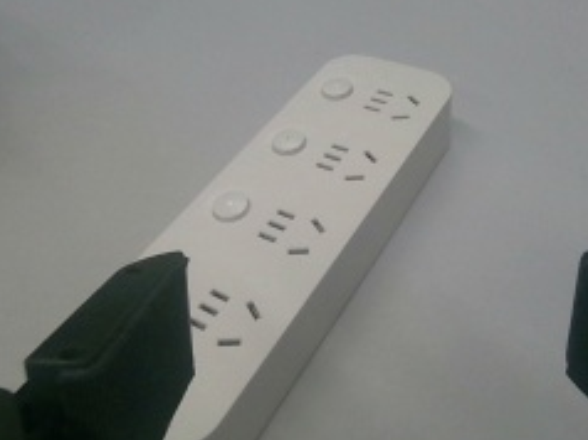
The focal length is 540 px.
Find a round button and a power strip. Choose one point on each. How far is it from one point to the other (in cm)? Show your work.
Round button: at (231, 206), depth ≈ 21.1 cm
Power strip: at (282, 231), depth ≈ 20.2 cm
Difference in the image plane ≈ 2.3 cm
Depth difference = 21.1 − 20.2 = 0.9 cm
Distance = √(difference in the image plane² + depth difference²) = √(2.3² + 0.9²) = 2.5 cm
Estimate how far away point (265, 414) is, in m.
0.181
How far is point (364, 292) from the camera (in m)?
0.219
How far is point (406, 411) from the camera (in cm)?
18.7
